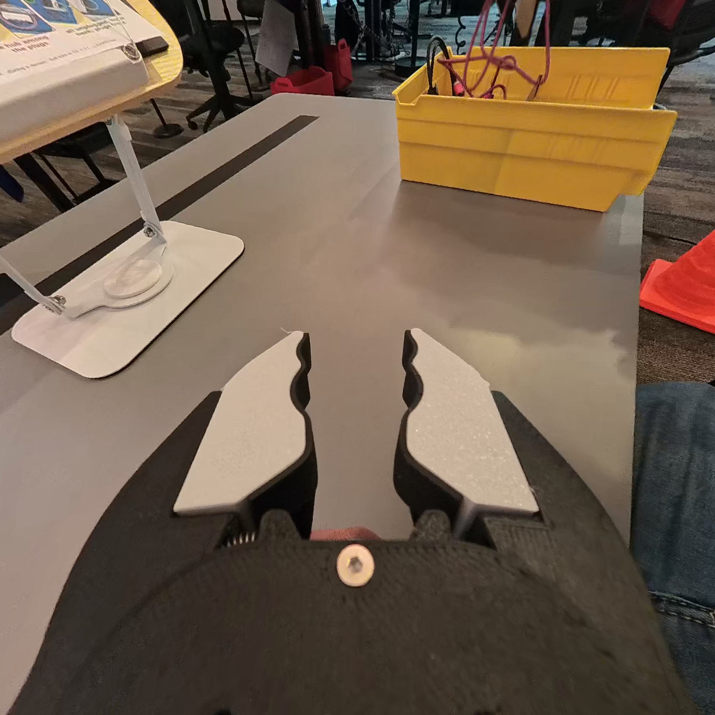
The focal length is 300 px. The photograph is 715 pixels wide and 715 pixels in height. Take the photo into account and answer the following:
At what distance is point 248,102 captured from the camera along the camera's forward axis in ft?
8.369

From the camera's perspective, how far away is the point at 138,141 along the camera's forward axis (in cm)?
251.3

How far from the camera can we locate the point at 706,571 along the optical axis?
189 millimetres

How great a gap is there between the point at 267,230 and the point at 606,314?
0.392m

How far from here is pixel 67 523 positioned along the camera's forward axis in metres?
0.210

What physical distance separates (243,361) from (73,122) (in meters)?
0.218

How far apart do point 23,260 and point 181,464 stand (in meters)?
0.545

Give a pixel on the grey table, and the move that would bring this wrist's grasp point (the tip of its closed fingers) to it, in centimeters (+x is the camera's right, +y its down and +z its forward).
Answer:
(387,270), offset (3.3, -8.6, 19.2)

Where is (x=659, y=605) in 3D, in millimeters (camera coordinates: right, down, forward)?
(190, 156, 189)

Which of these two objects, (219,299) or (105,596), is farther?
(219,299)

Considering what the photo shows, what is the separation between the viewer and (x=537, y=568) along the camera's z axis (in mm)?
52

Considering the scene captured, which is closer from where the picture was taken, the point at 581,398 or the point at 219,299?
the point at 581,398

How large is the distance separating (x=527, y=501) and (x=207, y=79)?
4.940m

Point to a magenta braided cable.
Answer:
(499, 66)

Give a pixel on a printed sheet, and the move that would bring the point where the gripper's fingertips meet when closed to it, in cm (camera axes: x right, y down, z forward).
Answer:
(66, 46), offset (-21.2, -21.6, 7.6)

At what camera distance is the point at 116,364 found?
11.17 inches

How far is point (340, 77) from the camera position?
2.783 m

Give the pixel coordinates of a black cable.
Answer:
(431, 58)

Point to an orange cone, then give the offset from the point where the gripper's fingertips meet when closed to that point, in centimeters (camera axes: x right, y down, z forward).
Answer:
(685,286), offset (114.6, -23.8, 90.7)

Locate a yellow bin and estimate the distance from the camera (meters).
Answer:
[522, 155], 0.345 meters

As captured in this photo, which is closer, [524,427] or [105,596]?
[105,596]

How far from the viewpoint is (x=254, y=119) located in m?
0.636

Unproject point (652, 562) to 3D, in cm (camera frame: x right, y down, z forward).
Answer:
(20.2, 14.1, 20.6)
